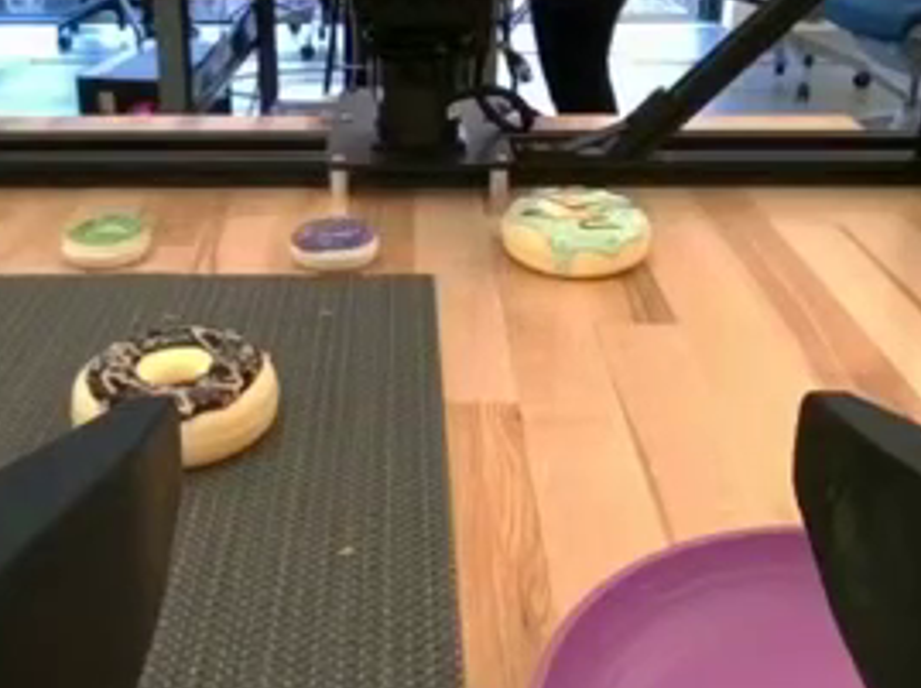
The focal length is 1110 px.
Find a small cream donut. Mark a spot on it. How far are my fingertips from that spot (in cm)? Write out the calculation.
Where the fingertips would meet: pixel (497, 454), depth ≈ 11.0 cm
Small cream donut: pixel (107, 241), depth ≈ 64.6 cm
Forward = object depth − fingertip depth = 64.6 − 11.0 = 53.6 cm
Right of the fingertips ≈ -17.7 cm
Down from the fingertips ≈ -3.0 cm
Total distance = √(forward² + right² + down²) = √(53.6² + (-17.7)² + (-3.0)²) = 56.5 cm
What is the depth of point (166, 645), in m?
0.340
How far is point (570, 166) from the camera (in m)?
0.748
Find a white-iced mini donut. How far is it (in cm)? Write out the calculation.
Position in the image: (573, 227)
Edge pixels: (501, 232), (648, 232)
Span in pixels = 648 − 501 = 147 px
Real span ≈ 8.0 cm
Distance from the camera = focal length × real span ÷ span in pixels = 1110 × 8.0 ÷ 147 = 60.4 cm
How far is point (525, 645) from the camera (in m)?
0.341
